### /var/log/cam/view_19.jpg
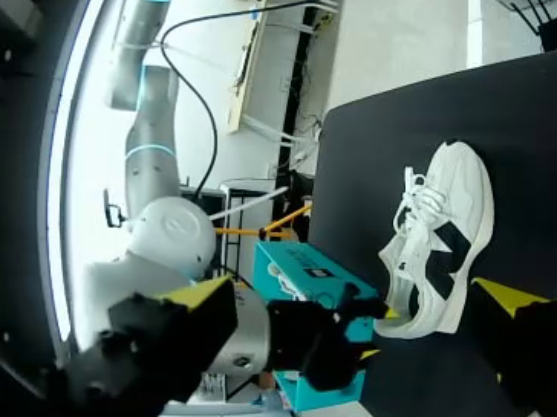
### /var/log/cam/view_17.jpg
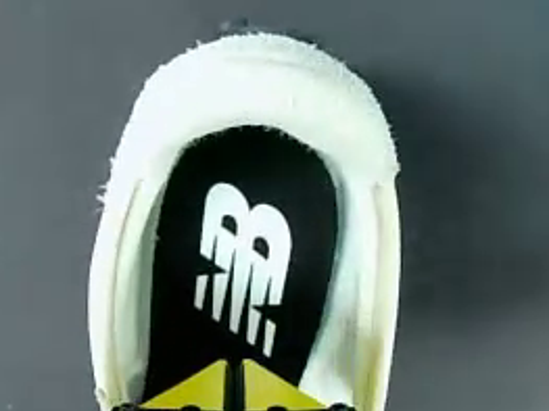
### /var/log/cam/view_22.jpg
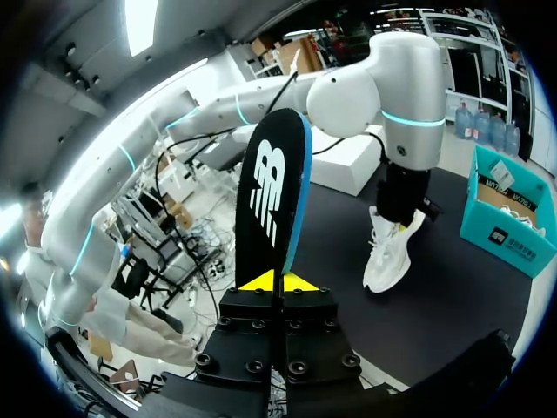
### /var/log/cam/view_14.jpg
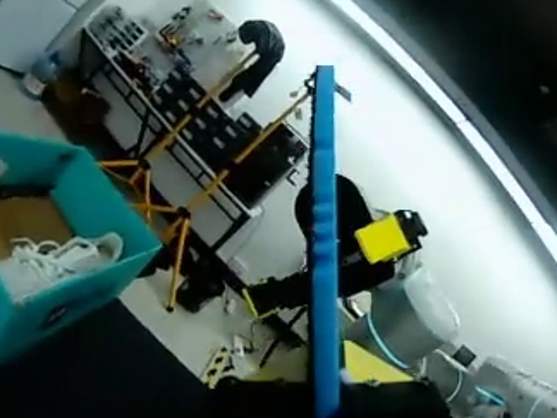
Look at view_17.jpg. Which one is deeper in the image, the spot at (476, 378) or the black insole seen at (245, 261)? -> The spot at (476, 378) lies farther out.
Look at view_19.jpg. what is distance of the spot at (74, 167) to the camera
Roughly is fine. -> 2.9 m.
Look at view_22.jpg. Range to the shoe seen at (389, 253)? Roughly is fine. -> Its depth is about 0.4 m.
